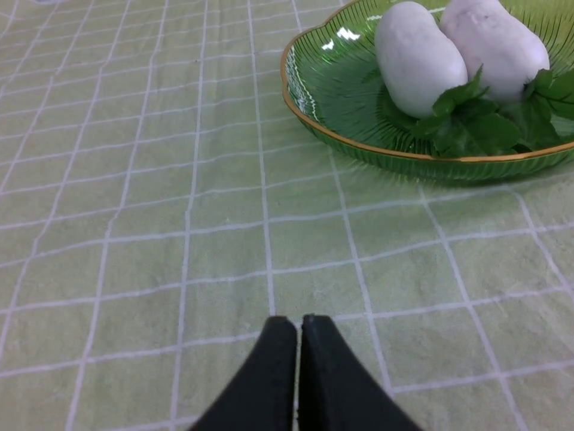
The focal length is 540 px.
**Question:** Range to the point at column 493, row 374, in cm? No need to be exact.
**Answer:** 23 cm

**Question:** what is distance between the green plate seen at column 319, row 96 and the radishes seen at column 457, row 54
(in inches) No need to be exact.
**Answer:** 4 in

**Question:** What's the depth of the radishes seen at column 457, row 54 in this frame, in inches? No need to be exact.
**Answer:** 14 in

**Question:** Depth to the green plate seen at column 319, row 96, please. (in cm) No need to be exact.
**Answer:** 40 cm

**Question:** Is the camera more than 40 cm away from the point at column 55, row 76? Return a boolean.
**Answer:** True

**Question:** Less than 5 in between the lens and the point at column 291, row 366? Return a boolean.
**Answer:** True

